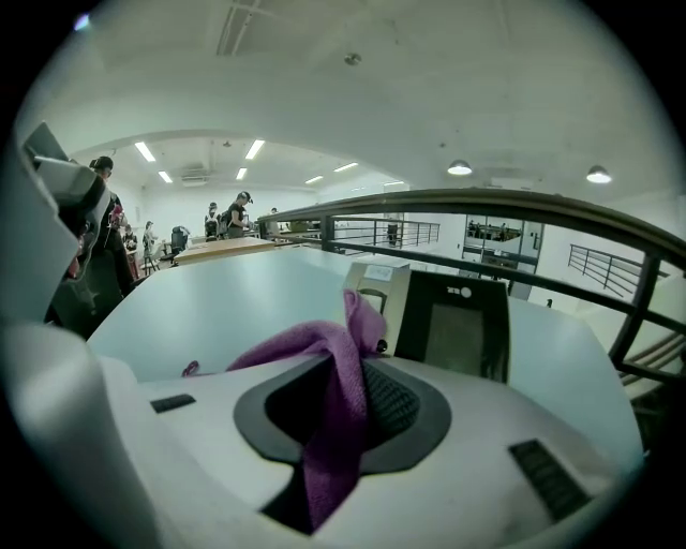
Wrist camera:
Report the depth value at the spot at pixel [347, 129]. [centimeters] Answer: It's 245.3 cm away.
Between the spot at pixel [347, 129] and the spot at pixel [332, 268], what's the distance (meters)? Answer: About 3.217 m, straight-line.
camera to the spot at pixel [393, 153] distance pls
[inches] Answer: It's 136.2 in away.
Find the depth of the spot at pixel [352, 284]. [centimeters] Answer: The camera is 15.9 cm from the spot at pixel [352, 284].
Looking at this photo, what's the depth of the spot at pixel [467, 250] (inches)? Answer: Roughly 255.1 in.
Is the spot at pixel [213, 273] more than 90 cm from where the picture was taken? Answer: no
